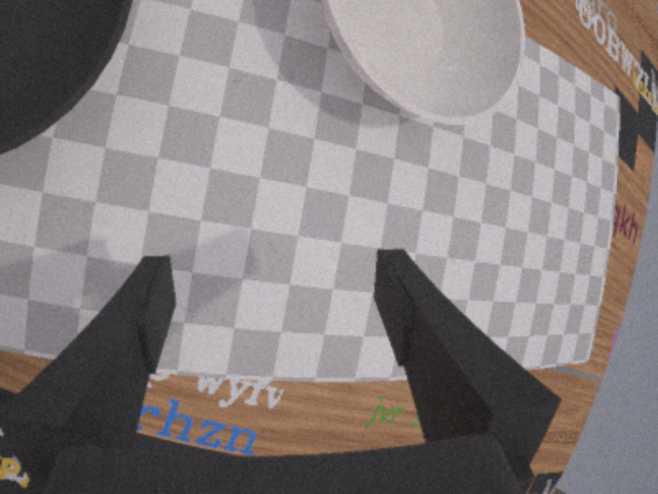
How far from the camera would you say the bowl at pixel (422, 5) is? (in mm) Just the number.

208

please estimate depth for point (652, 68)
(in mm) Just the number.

342

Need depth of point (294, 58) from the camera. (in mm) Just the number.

186

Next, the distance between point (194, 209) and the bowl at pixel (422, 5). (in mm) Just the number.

151

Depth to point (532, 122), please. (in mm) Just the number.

257

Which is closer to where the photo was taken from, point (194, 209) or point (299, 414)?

point (194, 209)

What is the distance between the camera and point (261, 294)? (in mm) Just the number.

192

